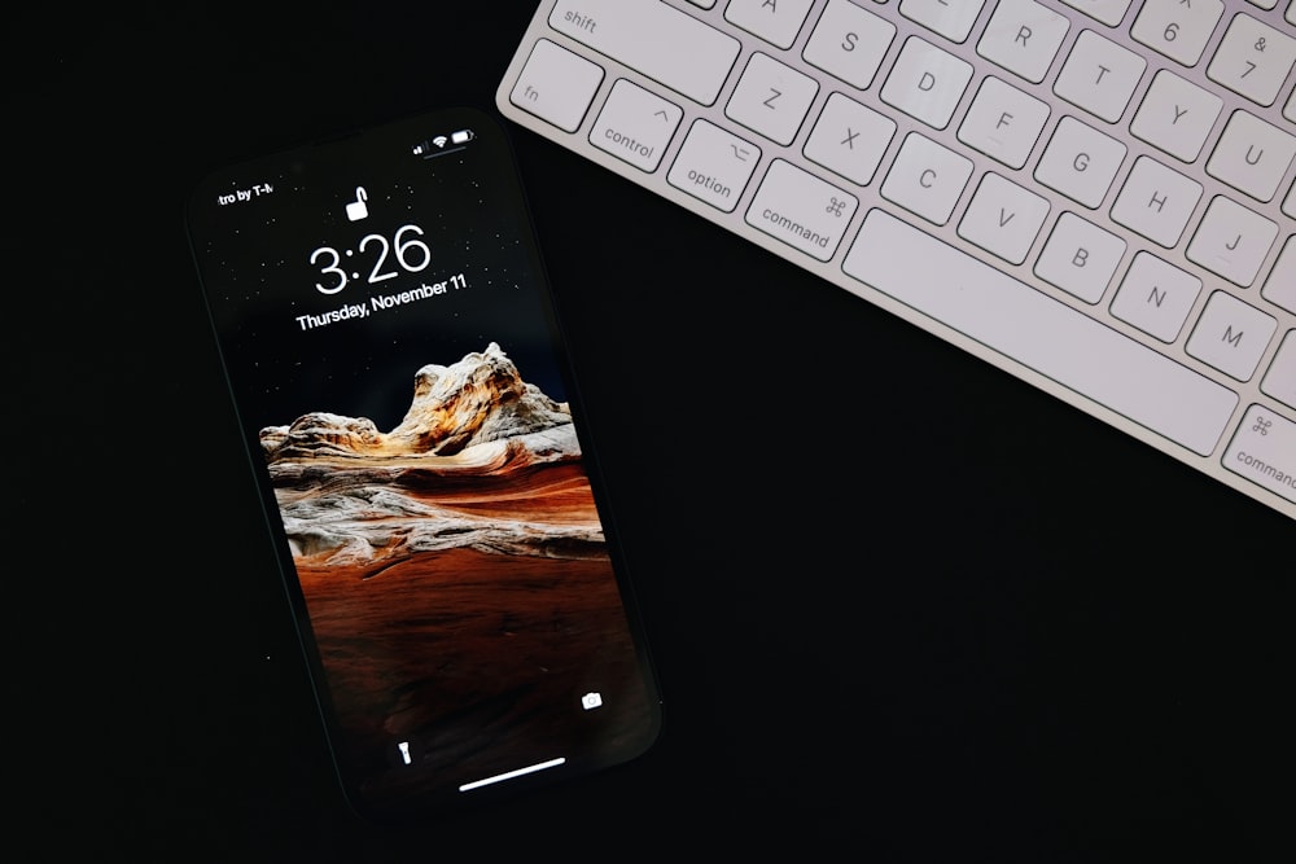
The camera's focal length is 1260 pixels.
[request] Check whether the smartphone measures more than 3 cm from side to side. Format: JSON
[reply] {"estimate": true}
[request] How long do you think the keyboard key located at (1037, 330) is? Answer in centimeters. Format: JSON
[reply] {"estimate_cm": 8.9}
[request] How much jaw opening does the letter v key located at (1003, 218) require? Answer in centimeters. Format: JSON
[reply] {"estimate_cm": 1.6}
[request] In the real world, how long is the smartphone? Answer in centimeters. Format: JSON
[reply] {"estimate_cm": 14.8}
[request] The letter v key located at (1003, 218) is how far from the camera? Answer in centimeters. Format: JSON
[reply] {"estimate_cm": 26.9}
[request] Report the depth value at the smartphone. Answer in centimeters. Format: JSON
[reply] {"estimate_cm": 27.3}
